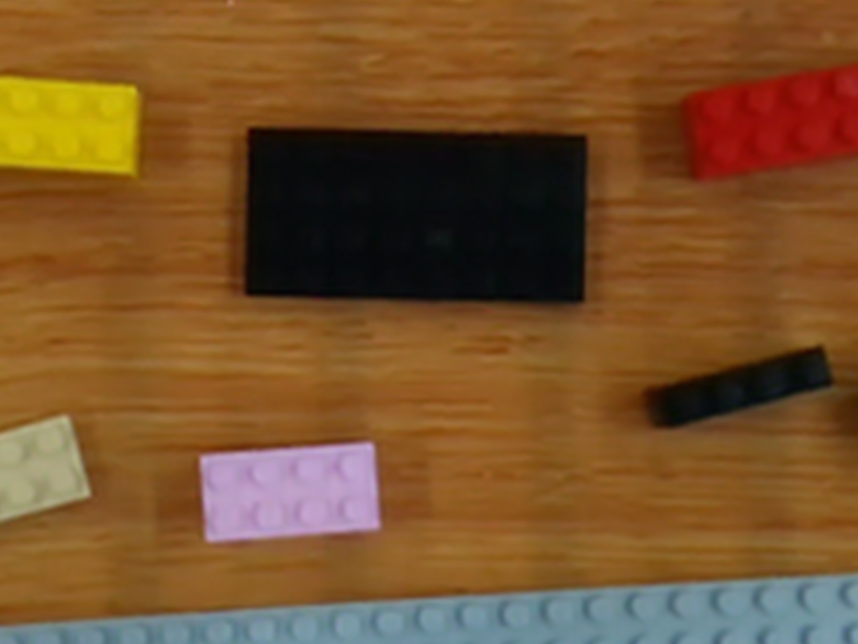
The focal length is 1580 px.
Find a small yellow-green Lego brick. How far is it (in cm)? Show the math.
Location: (61, 127)
Edge pixels: (46, 170), (52, 82)
Size in the image = sqrt((52 - 46)**2 + (170 - 82)**2) = 88 px
True size ~ 1.6 cm
Distance from the camera = focal length * true size / size in the image = 1580 * 1.6 / 88 = 28.7 cm
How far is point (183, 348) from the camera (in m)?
0.301
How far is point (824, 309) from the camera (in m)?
0.302
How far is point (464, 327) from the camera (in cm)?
30.2
